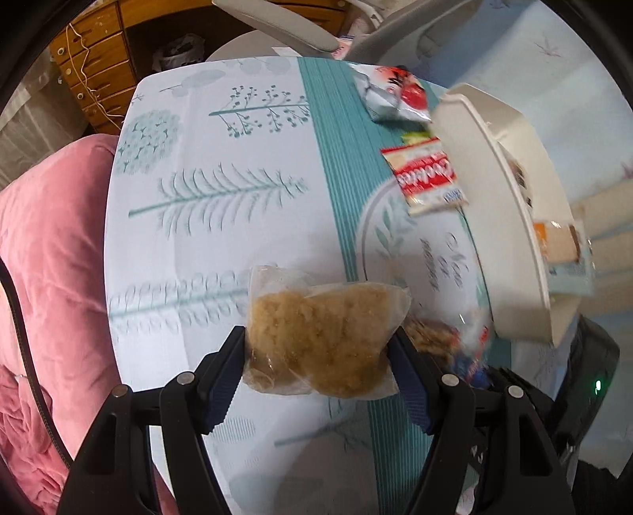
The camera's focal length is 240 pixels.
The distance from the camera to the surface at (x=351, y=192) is 214 millimeters.
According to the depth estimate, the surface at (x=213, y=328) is 168 millimeters from the camera.
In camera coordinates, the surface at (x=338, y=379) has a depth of 98 millimeters.
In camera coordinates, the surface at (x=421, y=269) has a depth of 219 millimeters.
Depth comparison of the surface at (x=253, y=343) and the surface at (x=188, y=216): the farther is the surface at (x=188, y=216).
